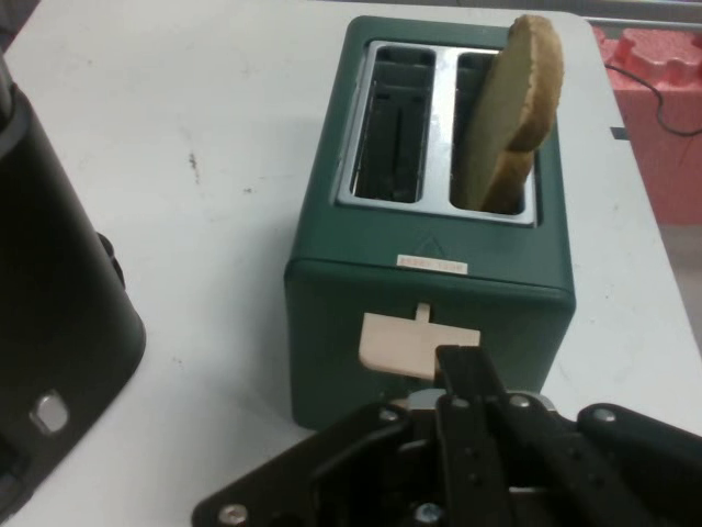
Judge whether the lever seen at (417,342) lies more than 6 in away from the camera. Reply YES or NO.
YES
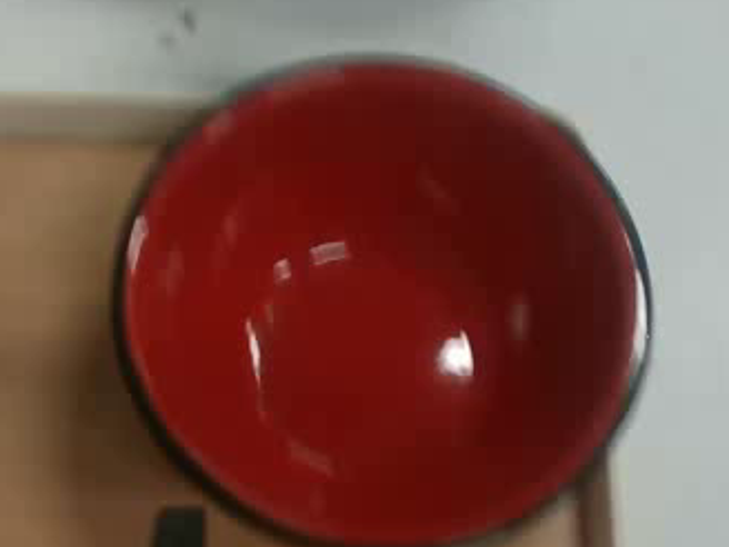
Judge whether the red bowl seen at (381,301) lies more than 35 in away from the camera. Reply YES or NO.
NO
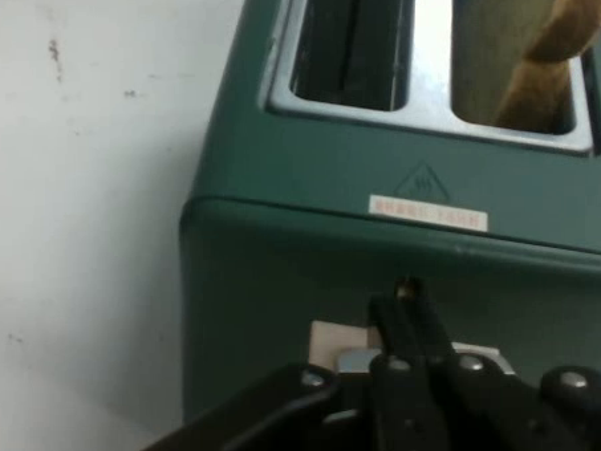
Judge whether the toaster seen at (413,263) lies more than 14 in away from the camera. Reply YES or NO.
NO
